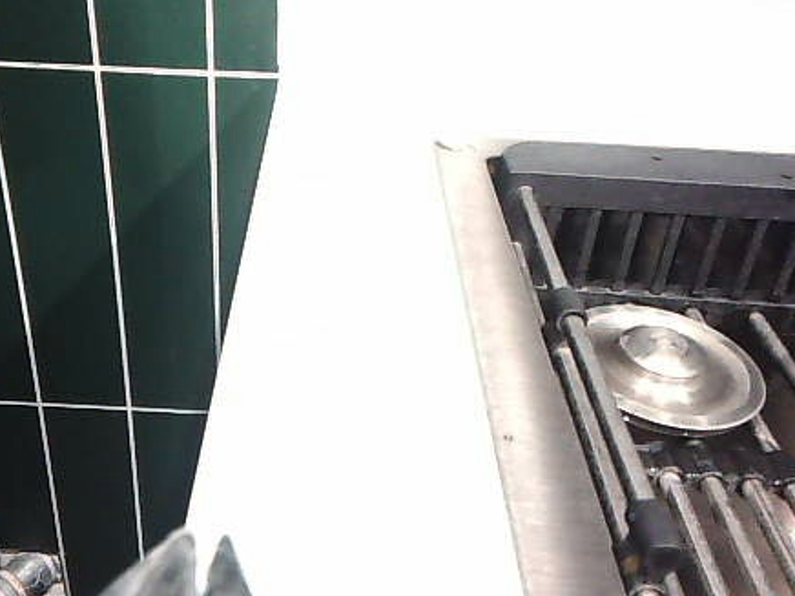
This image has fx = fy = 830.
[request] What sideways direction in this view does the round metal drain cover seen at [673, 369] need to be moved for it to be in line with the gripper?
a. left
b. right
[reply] a
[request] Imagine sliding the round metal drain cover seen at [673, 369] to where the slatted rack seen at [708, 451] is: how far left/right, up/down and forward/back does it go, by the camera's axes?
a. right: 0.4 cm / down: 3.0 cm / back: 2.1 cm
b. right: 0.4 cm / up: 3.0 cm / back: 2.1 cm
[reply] a
